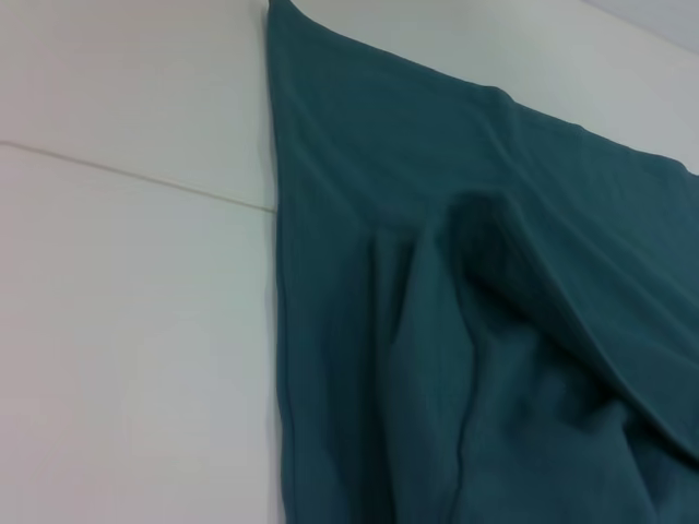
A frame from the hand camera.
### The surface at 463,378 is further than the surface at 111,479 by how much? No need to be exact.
9 centimeters

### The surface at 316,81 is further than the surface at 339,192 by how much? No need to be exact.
7 centimeters

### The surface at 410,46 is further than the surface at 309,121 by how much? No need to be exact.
14 centimeters

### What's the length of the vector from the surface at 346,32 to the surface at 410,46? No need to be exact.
6 centimeters

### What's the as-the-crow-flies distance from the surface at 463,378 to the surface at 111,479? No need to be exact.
15 centimeters

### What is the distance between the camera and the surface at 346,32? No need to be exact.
47 centimeters

